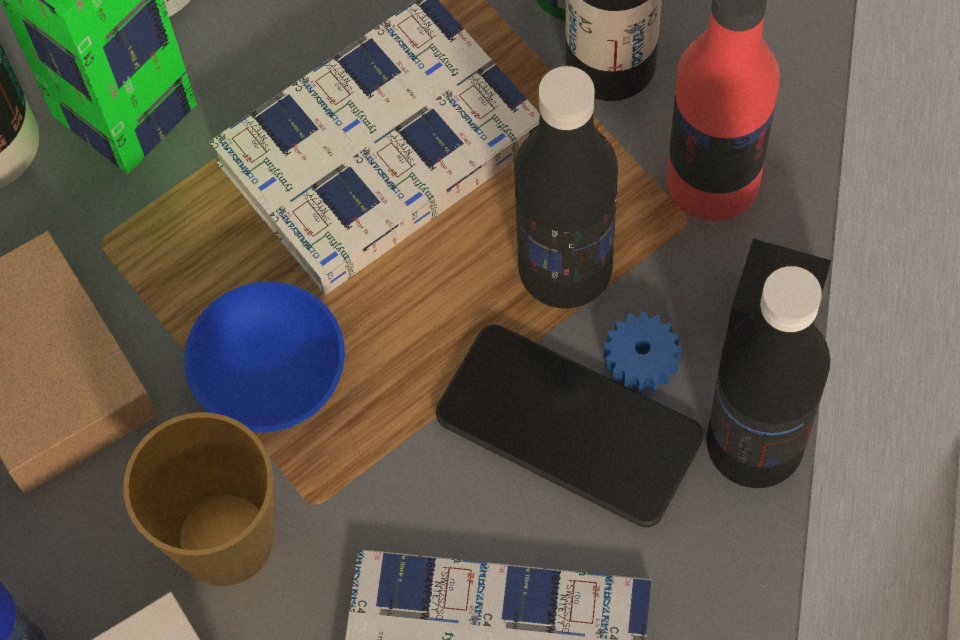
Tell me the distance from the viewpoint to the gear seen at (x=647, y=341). ~1.36 metres
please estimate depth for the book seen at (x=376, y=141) ~1.41 metres
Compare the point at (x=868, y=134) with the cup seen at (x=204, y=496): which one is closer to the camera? the cup seen at (x=204, y=496)
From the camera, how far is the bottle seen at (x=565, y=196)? ~1.25 metres
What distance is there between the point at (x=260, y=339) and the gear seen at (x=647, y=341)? ~0.24 metres
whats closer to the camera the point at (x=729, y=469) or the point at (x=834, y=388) the point at (x=729, y=469)
